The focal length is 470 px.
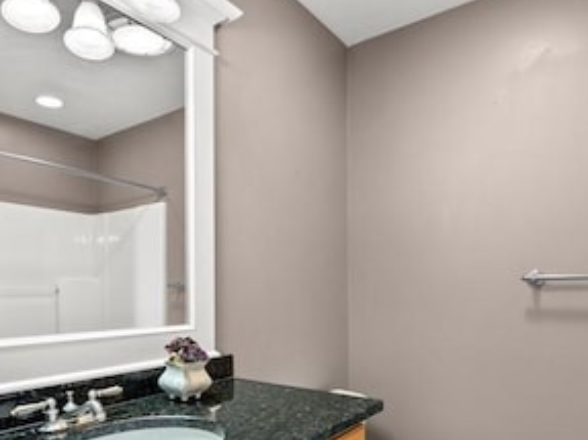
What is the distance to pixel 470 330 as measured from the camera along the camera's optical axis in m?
2.02

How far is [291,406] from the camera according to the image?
1177 mm

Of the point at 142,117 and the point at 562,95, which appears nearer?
the point at 142,117

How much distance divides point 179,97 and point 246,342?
0.88 metres

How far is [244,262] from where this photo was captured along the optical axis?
69.1 inches

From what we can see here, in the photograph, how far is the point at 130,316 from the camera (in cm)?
132

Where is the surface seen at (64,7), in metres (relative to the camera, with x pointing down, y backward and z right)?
(-0.54, -1.30, -0.61)

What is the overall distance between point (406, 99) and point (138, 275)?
1537mm

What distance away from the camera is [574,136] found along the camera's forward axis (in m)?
1.95

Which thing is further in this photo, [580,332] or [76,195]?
[580,332]

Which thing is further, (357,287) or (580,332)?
(357,287)

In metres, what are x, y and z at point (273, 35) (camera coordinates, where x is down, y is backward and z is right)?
(-0.70, -2.02, -0.10)

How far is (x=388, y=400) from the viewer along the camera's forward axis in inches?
85.1

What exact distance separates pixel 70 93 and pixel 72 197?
285 millimetres

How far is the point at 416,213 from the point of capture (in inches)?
87.5

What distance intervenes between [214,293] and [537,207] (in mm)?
1324

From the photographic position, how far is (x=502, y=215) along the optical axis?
2.03m

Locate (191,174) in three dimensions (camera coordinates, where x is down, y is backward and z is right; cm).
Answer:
(-13, -156, -34)

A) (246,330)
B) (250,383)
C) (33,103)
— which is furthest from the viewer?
(246,330)

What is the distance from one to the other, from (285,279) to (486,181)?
0.94 metres

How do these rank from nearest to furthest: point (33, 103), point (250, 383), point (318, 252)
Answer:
point (33, 103) < point (250, 383) < point (318, 252)

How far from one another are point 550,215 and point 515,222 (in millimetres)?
121

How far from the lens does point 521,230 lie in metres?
1.99
